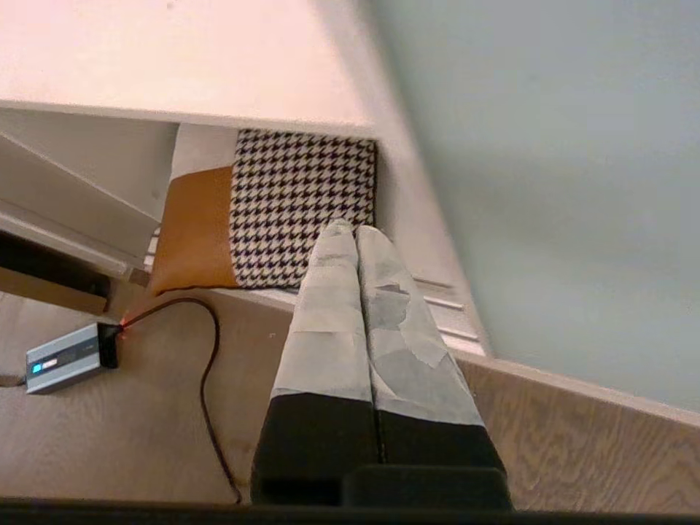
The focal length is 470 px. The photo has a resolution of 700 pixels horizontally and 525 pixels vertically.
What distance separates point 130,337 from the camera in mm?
1034

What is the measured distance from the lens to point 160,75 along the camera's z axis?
446mm

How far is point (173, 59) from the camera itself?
1.466 feet

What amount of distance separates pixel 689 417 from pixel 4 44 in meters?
1.011

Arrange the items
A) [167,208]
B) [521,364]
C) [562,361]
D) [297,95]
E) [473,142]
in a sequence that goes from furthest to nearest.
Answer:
1. [167,208]
2. [521,364]
3. [562,361]
4. [297,95]
5. [473,142]

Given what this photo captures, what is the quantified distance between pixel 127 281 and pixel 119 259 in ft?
0.514

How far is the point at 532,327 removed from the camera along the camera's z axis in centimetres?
40.6

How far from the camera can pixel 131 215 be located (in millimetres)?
938

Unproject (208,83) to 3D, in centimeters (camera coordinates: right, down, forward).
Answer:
(-13.2, -16.6, 42.3)

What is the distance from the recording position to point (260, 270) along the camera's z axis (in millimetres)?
786

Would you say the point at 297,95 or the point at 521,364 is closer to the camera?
the point at 297,95

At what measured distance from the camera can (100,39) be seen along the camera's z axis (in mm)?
494

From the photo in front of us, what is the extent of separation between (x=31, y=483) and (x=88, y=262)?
0.526 metres

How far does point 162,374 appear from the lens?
98.1 cm

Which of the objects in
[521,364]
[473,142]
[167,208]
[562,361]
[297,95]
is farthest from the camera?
[167,208]

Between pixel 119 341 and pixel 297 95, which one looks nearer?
pixel 297 95

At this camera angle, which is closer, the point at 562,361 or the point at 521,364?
the point at 562,361

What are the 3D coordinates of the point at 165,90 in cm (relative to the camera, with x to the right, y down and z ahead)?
(-17.8, -16.7, 43.7)

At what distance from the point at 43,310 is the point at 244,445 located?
2.249 feet

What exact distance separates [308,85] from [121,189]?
0.647 metres

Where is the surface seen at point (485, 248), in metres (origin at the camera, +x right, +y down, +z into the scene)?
(0.067, -0.007, 0.242)

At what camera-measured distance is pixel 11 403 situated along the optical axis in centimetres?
108.7

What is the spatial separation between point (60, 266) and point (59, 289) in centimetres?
9.8
